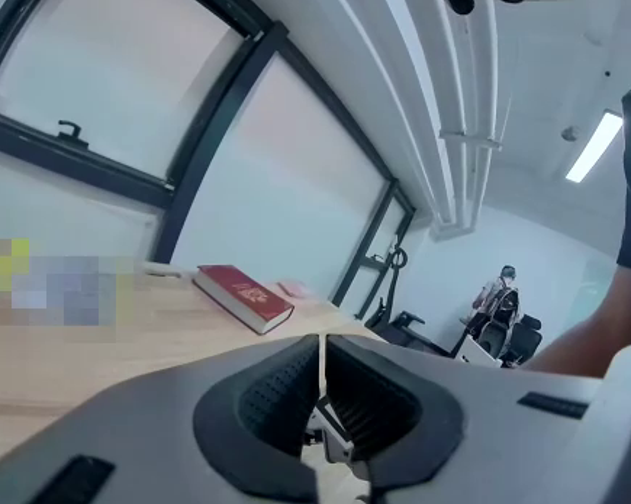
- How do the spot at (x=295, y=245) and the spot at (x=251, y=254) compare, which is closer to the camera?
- the spot at (x=251, y=254)
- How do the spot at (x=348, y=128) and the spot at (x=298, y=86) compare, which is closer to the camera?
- the spot at (x=298, y=86)
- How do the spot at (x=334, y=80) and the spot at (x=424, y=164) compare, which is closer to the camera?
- the spot at (x=334, y=80)
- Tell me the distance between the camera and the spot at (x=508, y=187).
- 9.4 ft
